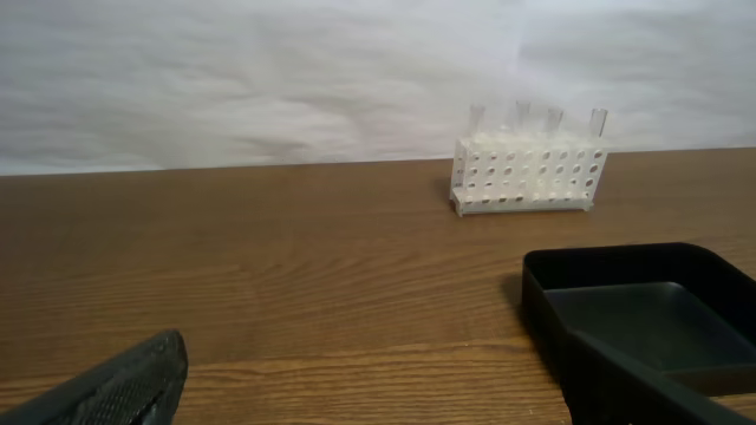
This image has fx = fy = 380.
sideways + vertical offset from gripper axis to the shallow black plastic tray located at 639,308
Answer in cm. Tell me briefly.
Shift 23.2 cm to the right and 15.7 cm down.
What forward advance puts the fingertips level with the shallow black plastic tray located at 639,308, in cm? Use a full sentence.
The shallow black plastic tray located at 639,308 lies ahead of the gripper tips, along the gripper axis, by 21.5 cm.
